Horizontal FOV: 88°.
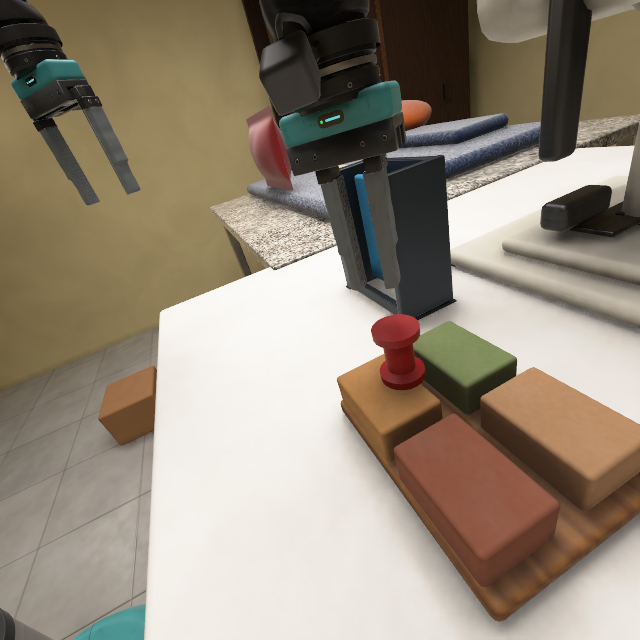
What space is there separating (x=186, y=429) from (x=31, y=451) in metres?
1.95

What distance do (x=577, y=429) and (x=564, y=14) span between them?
42.2 centimetres

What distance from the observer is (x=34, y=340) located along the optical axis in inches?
94.72

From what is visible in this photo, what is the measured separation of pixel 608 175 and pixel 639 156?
490 mm

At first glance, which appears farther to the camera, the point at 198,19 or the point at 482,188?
the point at 198,19

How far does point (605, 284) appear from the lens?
416 mm

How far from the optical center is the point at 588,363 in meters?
0.36

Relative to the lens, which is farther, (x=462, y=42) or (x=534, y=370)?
(x=462, y=42)

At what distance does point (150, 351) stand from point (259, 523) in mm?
2361

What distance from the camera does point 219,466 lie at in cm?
36.9

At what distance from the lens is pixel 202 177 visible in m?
2.42

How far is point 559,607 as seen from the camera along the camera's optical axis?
0.683 ft

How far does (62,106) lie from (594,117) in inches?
108.01

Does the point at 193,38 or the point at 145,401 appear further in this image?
the point at 193,38

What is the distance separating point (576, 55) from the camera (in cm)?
36.7

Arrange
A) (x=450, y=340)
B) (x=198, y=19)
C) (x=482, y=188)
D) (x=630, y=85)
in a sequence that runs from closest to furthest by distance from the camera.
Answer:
(x=450, y=340), (x=482, y=188), (x=630, y=85), (x=198, y=19)

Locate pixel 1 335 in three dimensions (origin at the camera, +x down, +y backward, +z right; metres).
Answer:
(0.108, -2.317, -2.221)

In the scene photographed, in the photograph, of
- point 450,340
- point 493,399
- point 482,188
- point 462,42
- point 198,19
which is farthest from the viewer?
point 462,42

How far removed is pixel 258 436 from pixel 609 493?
1.044ft

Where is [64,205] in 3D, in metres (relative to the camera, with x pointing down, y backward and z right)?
(-0.749, -2.174, -1.672)

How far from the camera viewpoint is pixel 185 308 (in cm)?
79.0

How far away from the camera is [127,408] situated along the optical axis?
153.0 cm

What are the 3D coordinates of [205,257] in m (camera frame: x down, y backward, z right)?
(-0.497, -2.642, -0.910)
